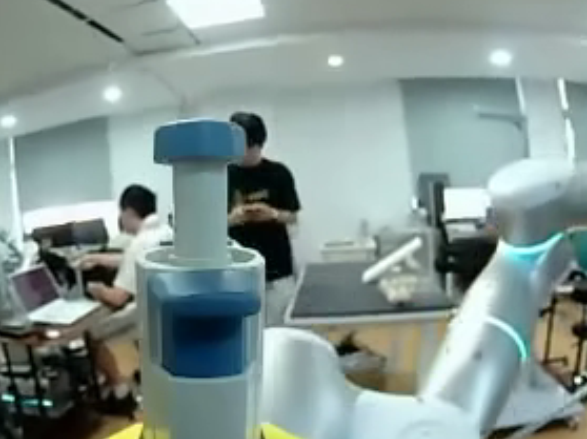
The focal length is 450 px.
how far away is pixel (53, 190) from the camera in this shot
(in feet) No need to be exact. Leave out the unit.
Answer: 18
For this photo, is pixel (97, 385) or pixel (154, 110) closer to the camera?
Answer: pixel (97, 385)
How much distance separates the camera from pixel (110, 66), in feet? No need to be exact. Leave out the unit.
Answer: 12
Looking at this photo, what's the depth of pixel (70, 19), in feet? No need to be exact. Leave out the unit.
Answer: 9
